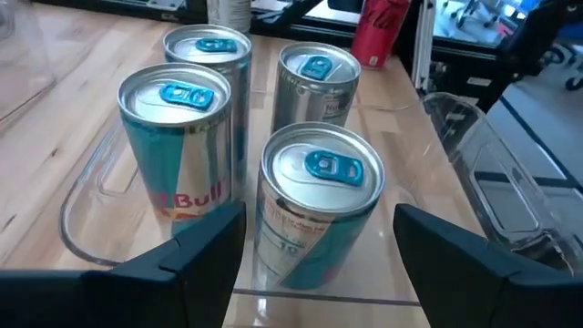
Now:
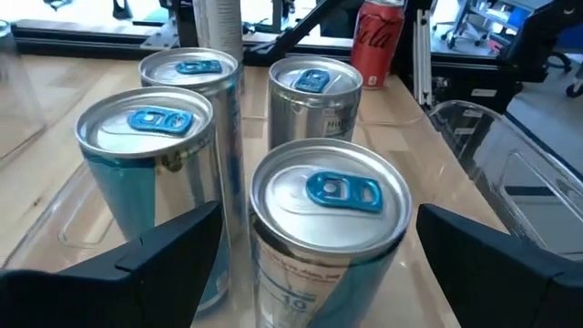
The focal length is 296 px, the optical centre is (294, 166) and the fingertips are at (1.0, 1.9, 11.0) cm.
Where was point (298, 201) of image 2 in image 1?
[298, 172]
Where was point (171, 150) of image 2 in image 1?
[197, 123]
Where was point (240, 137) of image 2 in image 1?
[248, 110]
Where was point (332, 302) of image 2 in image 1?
[318, 250]
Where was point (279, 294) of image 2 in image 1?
[276, 241]
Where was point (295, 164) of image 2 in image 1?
[298, 142]
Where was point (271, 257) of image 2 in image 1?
[273, 211]
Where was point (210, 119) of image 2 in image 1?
[229, 98]
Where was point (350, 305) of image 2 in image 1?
[331, 253]
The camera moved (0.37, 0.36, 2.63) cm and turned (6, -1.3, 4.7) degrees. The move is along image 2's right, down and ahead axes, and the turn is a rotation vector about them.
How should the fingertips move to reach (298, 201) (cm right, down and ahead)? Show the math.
Same point in image 1: (298, 172)
Lens distortion: small
Corrected for the turn = (298, 172) rotated by (-6, 1.3, -4.7) degrees = (307, 203)
Shift in x = 307 − 298 = 9 px, too small to triangulate
Depth by eye ≈ 9.3 cm
Right of the camera = (x − centre x) × depth / focal length = (298 − 294) × 9.3 / 296 = 0.1 cm
Down from the camera = (y − centre y) × depth / focal length = (201 − 166) × 9.3 / 296 = 1.1 cm
From the fingertips = (right, down, depth) − fingertips = (0.1, 1.1, 9.3) − (1.0, 1.9, 11.0) = (-0.9, -0.8, -1.7) cm
Is that point where the fingertips would close? maybe
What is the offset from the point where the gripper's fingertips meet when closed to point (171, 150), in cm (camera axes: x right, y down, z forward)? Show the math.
Same point in image 1: (197, 123)
Lens distortion: small
Corrected for the turn = (197, 123) rotated by (-6, 1.3, -4.7) degrees = (203, 162)
Shift in x = 203 − 171 = 32 px
Pixels from centre = 203 − 294 = -91 px
Depth = (focal length × move right − pixels from centre × move ahead) / shift = (296 × 0.37 − (-91) × 2.63) / 32 = (109.52 − (-239.33)) / 32 = 348.85 / 32 = 10.9 cm
Right of the camera = (x − centre x) × depth / focal length = (171 − 294) × 10.9 / 296 = -4.5 cm
Down from the camera = (y − centre y) × depth / focal length = (150 − 166) × 10.9 / 296 = -0.6 cm
From the fingertips = (right, down, depth) − fingertips = (-4.5, -0.6, 10.9) − (1.0, 1.9, 11.0) = (-5.5, -2.5, -0.1) cm
Is that point where the fingertips would close? no
